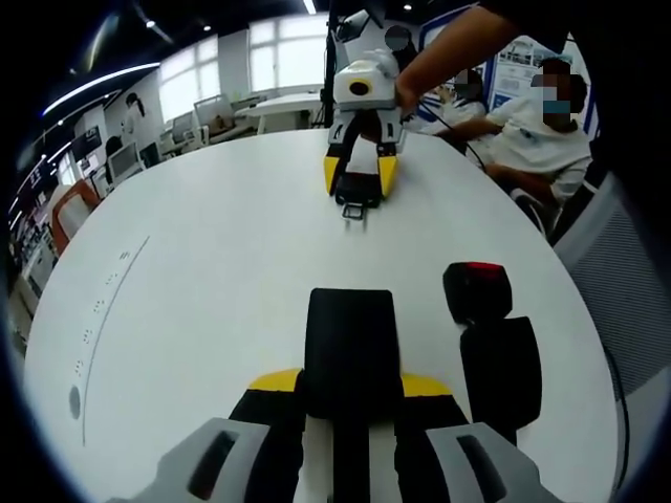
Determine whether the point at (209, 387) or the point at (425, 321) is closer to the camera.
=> the point at (209, 387)
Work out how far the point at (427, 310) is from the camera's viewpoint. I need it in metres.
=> 0.154m
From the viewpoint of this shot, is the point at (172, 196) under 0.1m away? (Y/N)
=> N
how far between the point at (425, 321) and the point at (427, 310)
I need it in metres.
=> 0.009m
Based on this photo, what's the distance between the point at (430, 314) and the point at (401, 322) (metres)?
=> 0.024m
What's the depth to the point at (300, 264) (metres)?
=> 0.182m
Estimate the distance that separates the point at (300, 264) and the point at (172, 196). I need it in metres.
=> 0.313m
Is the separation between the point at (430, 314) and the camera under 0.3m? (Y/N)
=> Y
